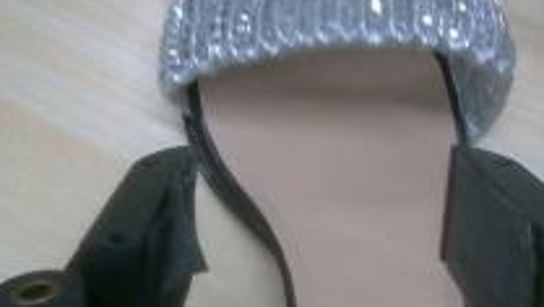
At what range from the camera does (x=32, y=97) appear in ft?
0.640

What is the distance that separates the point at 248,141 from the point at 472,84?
6.8 centimetres

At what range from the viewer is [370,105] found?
6.89 inches

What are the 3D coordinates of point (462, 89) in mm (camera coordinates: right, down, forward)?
(56, -19, 167)

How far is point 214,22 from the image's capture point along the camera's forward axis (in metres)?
0.156

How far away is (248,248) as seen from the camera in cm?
17.9

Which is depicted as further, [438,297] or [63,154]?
[63,154]

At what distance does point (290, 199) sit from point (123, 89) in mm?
71

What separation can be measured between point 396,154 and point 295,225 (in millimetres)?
38

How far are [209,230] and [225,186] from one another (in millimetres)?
18

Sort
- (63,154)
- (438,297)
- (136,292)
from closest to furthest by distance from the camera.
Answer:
(136,292), (438,297), (63,154)

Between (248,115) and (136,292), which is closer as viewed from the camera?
(136,292)

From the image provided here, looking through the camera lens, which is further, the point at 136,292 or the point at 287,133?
the point at 287,133

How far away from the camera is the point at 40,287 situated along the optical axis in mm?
66

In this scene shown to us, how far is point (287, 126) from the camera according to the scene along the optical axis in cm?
17.6

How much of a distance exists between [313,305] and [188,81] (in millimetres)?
74

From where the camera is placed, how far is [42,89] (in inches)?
7.69

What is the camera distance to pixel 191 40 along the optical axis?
16.0 cm

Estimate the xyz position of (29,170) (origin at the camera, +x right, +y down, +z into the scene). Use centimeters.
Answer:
(-8.1, 0.6, 18.9)

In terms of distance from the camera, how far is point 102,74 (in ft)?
0.641

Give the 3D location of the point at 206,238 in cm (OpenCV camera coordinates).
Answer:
(-2.1, 2.7, 18.1)

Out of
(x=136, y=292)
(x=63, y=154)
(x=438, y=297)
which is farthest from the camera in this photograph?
(x=63, y=154)
